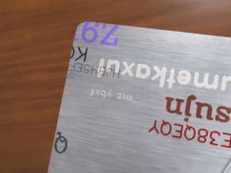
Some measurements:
> Looking at this photo, what's the depth of pixel x=182, y=46, in centimetres?
33.5 cm
> Please report the distance between the lens and pixel x=215, y=53. Give it in centimetres.
33.0 cm
> What's the camera's distance to pixel x=51, y=69, in centimetres?
35.4 cm
> please estimate depth for pixel x=216, y=137
Give it in centimetres.
31.9 cm
> Depth to pixel x=52, y=39, please. Give it in centimetres.
35.8 cm
